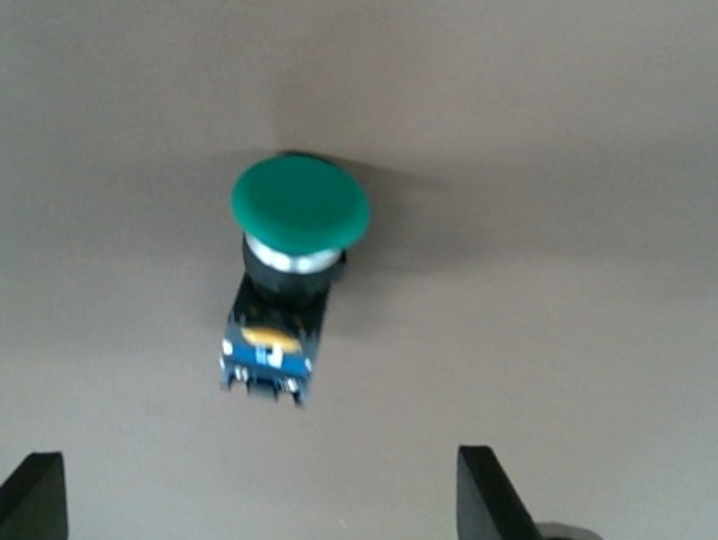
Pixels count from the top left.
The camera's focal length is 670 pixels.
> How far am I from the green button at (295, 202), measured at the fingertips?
7 centimetres
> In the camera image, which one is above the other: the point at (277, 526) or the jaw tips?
the jaw tips
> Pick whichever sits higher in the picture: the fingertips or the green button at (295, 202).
the green button at (295, 202)
